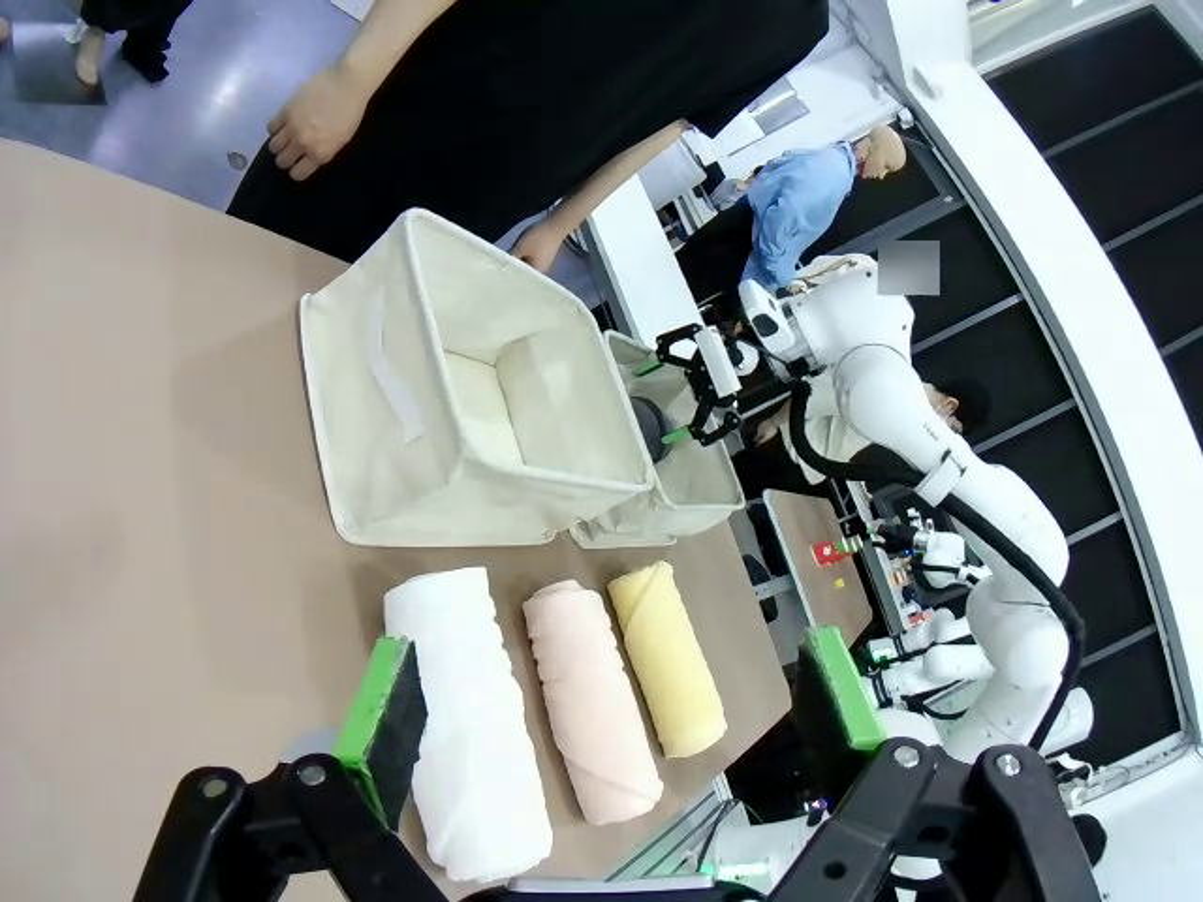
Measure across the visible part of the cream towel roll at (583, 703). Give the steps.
True size ≈ 7.4 cm
Edge pixels: (549, 714), (631, 689)
Size in pixels = sqrt((631 - 549)^2 + (714 - 689)^2) = 86 px
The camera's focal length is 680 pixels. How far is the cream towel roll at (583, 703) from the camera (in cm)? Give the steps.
Distance from the camera = focal length * true size / size in pixels = 680 * 7.4 / 86 = 58.5 cm
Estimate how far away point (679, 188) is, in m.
2.798
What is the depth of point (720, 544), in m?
1.149
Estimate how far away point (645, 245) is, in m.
1.652
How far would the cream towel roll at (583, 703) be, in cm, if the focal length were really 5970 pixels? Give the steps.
Distance from the camera = focal length * true size / size in pixels = 5970 * 7.4 / 86 = 513.7 cm
